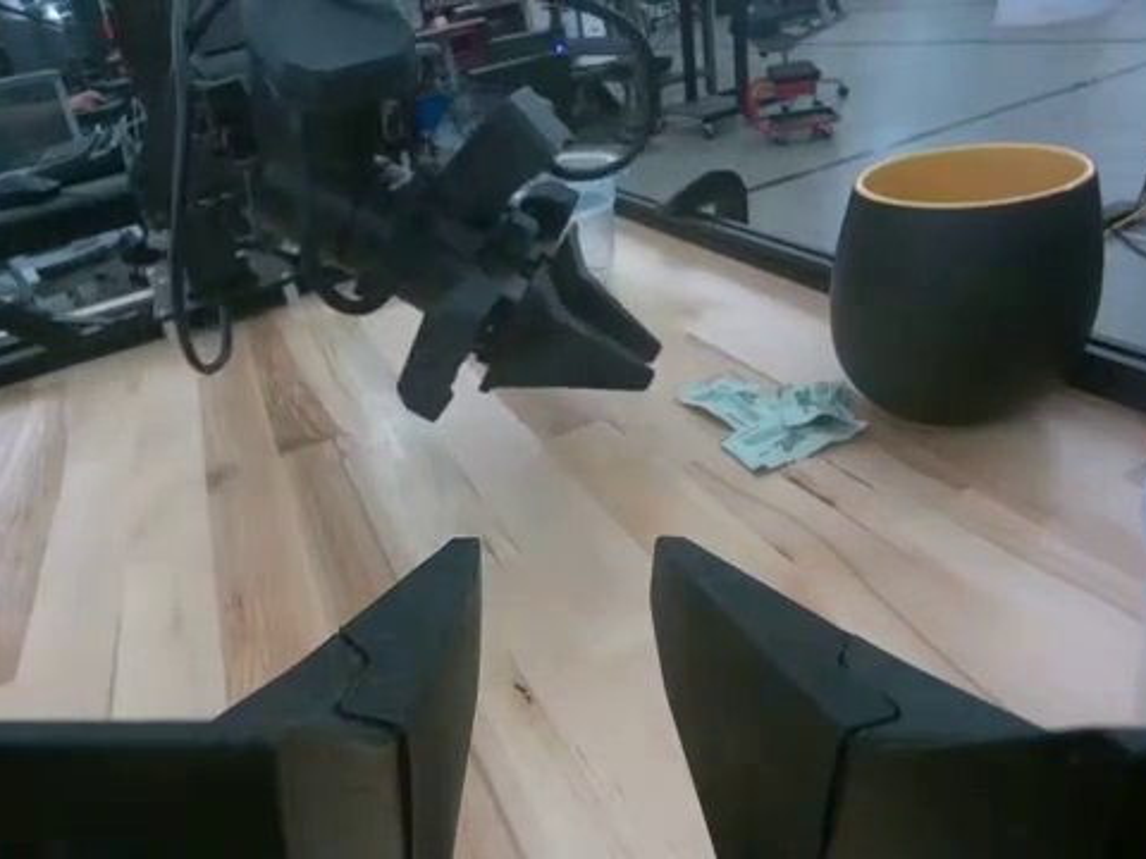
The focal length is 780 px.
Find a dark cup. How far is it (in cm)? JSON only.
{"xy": [965, 277], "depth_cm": 30.3}
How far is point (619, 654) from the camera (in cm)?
28.0
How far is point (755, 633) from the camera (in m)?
0.075
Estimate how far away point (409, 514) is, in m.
0.381
